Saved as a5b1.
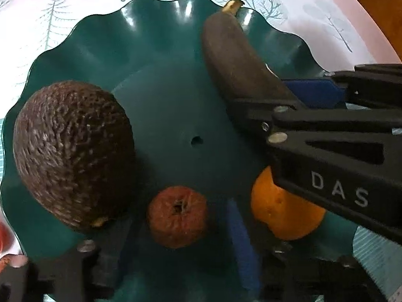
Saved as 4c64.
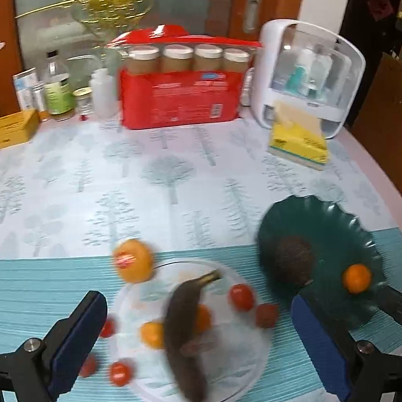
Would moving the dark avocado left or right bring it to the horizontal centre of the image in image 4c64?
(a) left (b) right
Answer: (a) left
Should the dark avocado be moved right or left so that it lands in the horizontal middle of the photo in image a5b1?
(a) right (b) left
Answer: (a) right
